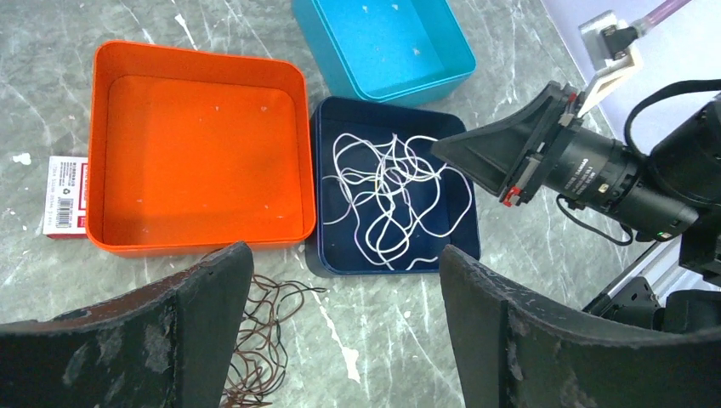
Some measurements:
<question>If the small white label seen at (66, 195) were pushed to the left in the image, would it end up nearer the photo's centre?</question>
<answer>no</answer>
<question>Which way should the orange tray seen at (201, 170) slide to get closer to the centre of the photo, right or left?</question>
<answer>right</answer>
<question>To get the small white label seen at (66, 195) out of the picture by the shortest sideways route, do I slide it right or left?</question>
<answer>left</answer>
